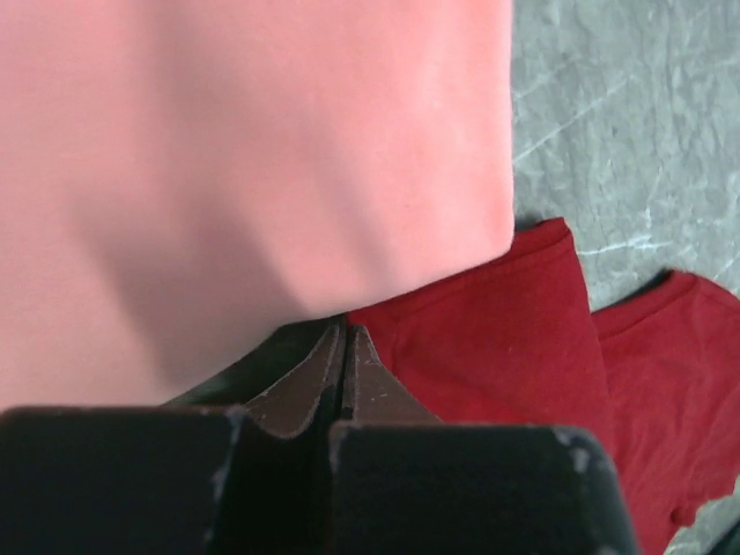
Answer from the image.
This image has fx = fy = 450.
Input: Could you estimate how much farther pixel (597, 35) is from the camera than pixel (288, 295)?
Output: 3.5 cm.
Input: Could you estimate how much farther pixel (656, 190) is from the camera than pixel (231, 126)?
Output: 11.4 cm.
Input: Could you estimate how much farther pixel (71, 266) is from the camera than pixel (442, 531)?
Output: 8.8 cm.
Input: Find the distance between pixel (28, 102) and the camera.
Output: 10.0 cm.
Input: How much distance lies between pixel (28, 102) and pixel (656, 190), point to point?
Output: 25.8 cm.
